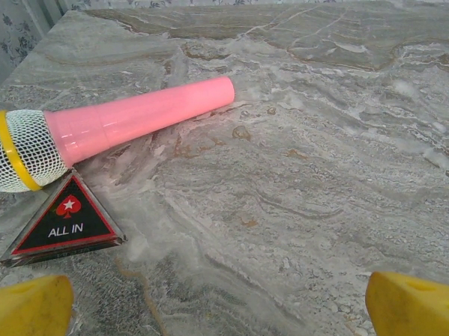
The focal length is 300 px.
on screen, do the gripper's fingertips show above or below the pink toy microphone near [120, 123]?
below
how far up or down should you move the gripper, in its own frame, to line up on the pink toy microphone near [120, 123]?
up by 2.2 centimetres
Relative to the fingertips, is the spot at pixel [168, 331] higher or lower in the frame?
lower
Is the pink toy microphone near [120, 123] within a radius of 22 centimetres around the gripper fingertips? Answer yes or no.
yes
